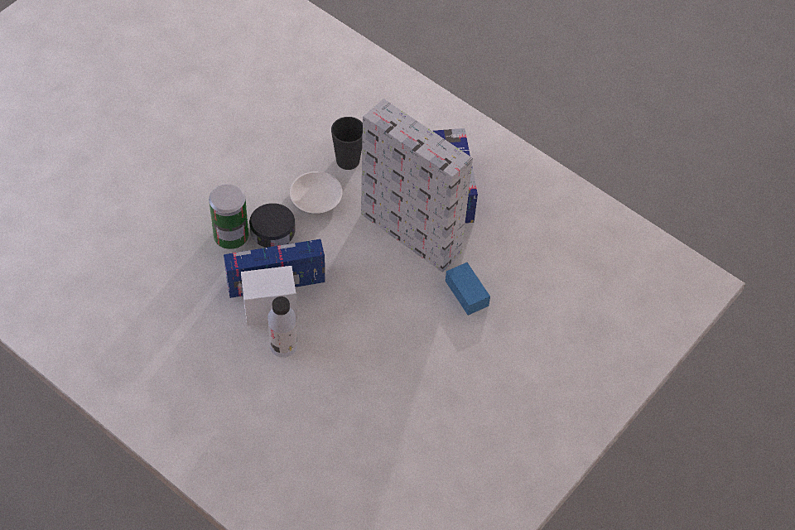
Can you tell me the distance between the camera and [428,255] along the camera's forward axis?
2.64 meters

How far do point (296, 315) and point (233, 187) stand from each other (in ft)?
0.85

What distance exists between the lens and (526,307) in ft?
8.55

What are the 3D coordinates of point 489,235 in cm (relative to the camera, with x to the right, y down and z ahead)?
(17.4, -5.6, 269.5)

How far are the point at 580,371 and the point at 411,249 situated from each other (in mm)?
394

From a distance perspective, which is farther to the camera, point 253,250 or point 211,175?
point 211,175

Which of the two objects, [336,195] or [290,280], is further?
[336,195]

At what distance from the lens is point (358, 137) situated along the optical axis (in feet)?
9.01

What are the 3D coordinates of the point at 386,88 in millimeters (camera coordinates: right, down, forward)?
(-23, -360, 2893)

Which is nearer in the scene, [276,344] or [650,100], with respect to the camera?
[276,344]

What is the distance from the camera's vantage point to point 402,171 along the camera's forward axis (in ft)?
8.22

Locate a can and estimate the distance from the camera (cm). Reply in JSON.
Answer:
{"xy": [228, 216], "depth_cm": 256.7}

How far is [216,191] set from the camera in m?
2.58

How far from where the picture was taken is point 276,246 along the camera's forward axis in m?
2.56

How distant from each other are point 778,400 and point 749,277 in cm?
35.5

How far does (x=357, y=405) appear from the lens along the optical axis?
248.1 cm

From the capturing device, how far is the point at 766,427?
3356 millimetres

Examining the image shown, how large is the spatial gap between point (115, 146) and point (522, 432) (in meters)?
0.98
